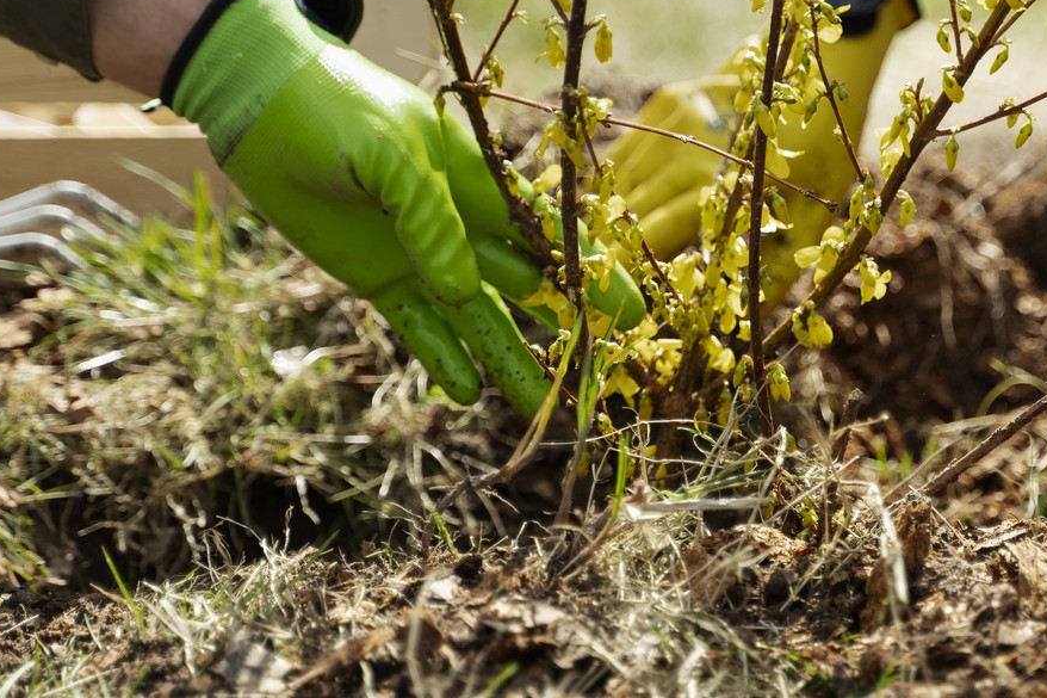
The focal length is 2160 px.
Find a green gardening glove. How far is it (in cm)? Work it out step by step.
Location: (370, 186)
Edge pixels: (204, 16), (544, 396)
Apparent span = √((544 - 204)² + (396 - 16)²) = 510 px
Real span ≈ 19.3 cm
Distance = focal length × real span / apparent span = 2160 × 19.3 / 510 = 81.7 cm
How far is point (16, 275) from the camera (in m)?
1.00
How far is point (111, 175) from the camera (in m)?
1.10
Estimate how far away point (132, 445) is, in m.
0.87
